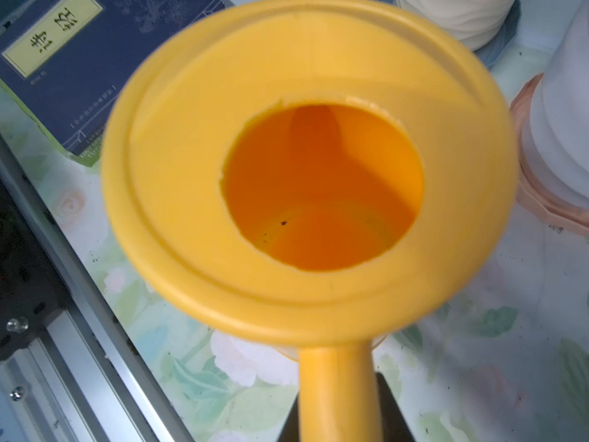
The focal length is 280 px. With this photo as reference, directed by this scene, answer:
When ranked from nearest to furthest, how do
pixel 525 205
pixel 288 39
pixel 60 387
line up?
pixel 288 39
pixel 525 205
pixel 60 387

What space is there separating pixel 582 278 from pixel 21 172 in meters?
0.518

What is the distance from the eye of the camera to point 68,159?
1.043ft

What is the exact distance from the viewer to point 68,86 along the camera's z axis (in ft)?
0.936

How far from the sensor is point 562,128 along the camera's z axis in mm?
135

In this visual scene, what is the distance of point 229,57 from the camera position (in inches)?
2.73

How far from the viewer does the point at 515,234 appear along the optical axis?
0.648 feet

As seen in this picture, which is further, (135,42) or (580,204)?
(135,42)

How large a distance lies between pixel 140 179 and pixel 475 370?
0.749 feet

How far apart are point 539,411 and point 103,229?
378mm

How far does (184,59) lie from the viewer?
7.1 centimetres

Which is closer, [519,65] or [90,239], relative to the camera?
[519,65]

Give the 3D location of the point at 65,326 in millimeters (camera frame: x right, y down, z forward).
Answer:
(-193, 85, 273)

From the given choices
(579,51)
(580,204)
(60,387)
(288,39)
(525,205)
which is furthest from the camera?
(60,387)

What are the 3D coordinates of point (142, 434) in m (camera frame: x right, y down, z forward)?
(-0.115, 0.153, 0.234)

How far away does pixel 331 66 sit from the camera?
0.066m

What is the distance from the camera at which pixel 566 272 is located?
183mm

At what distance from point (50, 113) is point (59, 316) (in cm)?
16.6

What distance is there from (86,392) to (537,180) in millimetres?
383

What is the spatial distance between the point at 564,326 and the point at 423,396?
11.3cm

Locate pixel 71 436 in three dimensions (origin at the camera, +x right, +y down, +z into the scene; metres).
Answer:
(-0.172, 0.158, 0.247)

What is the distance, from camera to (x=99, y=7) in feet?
0.971

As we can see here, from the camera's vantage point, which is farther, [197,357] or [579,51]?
[197,357]
